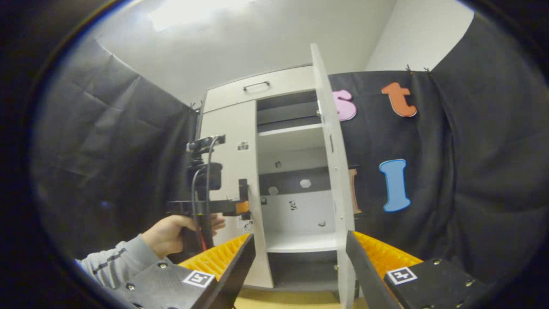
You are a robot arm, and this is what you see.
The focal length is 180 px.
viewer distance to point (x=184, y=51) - 139 cm.
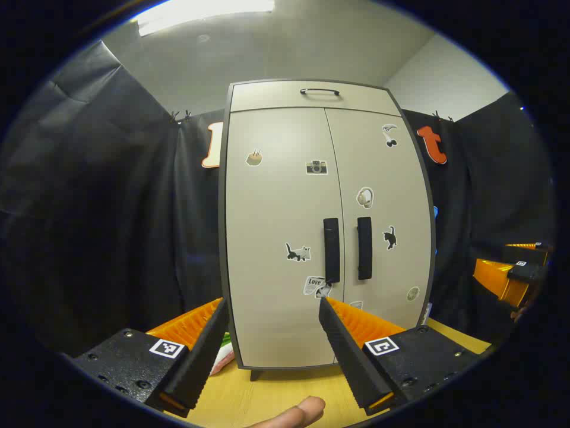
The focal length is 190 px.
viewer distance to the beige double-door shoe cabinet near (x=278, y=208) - 37 cm.
